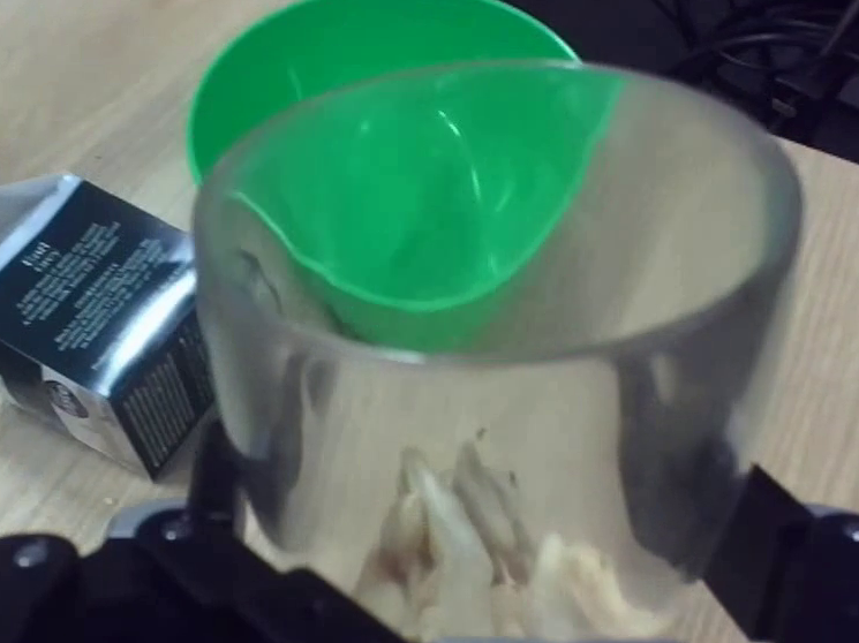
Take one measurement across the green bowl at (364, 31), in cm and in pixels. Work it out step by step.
True size ≈ 13.5 cm
Opposite edges: (191, 109), (510, 7)
Size in pixels = √((510 - 191)² + (109 - 7)²) = 335 px
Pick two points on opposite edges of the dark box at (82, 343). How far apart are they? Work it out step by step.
True size ≈ 8.3 cm
Opposite edges: (40, 416), (156, 219)
Size in pixels = √((156 - 40)² + (416 - 219)²) = 229 px
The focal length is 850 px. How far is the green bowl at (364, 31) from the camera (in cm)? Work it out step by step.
Distance = focal length × true size / size in pixels = 850 × 13.5 / 335 = 34.3 cm
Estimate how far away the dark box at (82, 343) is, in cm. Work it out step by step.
Distance = focal length × true size / size in pixels = 850 × 8.3 / 229 = 30.8 cm
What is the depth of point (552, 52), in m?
0.329
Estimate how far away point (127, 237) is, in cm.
30.7
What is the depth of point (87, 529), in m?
0.322
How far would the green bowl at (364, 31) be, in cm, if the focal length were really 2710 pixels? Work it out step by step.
Distance = focal length × true size / size in pixels = 2710 × 13.5 / 335 = 109.2 cm
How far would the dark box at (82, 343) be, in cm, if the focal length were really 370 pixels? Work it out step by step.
Distance = focal length × true size / size in pixels = 370 × 8.3 / 229 = 13.4 cm
